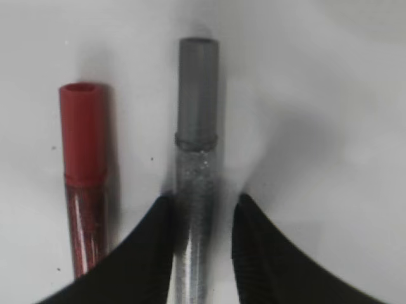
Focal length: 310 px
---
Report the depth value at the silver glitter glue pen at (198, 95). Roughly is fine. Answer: Close to 10 cm.
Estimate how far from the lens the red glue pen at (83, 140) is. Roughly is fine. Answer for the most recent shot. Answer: Its depth is about 10 cm.
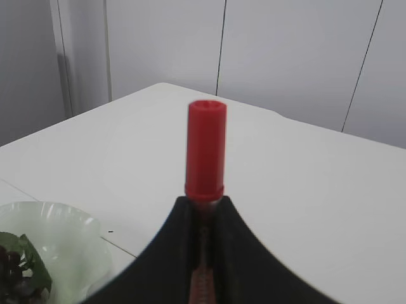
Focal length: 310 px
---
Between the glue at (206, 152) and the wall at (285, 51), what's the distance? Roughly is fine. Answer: It's about 88 cm.
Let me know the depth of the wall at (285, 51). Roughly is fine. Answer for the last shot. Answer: The camera is 91 cm from the wall at (285, 51).
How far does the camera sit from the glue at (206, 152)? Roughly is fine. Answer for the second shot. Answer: 10 cm.
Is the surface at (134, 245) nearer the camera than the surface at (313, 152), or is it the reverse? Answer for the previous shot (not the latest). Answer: Going with the surface at (134, 245).
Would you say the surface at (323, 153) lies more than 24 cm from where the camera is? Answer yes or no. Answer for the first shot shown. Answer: no
